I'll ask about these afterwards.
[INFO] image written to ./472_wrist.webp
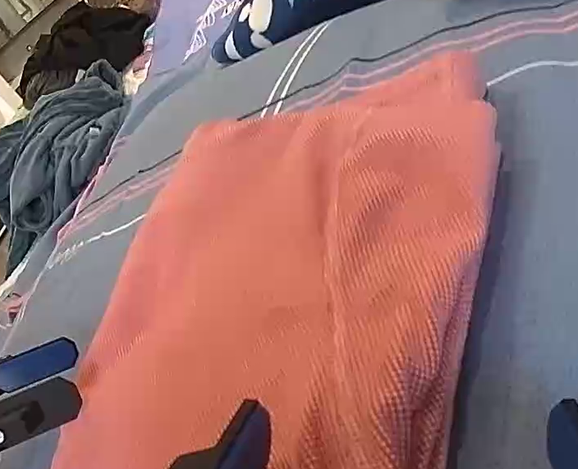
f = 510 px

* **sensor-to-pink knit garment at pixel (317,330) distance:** 15.5 centimetres
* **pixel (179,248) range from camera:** 24.4 centimetres
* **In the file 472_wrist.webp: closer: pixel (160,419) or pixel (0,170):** Pixel (160,419)
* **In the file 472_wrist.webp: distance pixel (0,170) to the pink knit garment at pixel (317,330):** 141.0 centimetres
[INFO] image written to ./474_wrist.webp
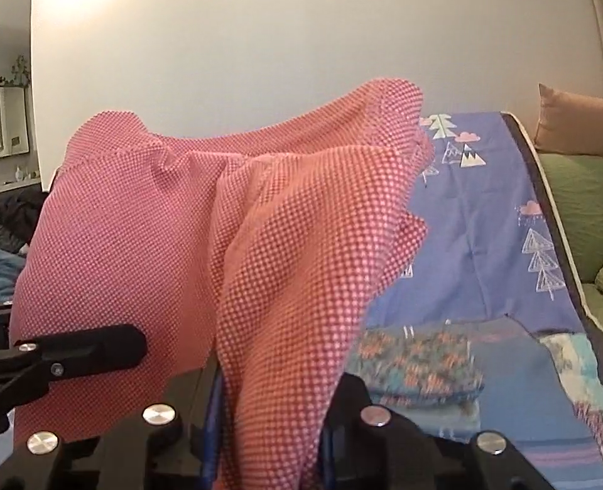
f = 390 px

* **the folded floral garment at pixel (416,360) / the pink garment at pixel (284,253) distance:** 43.1 centimetres
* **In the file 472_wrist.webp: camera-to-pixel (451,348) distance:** 13.2 centimetres
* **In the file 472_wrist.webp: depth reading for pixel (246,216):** 23.0 centimetres
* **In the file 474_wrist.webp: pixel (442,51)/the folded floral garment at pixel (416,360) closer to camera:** The folded floral garment at pixel (416,360)
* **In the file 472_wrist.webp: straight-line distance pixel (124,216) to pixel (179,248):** 18.9 centimetres
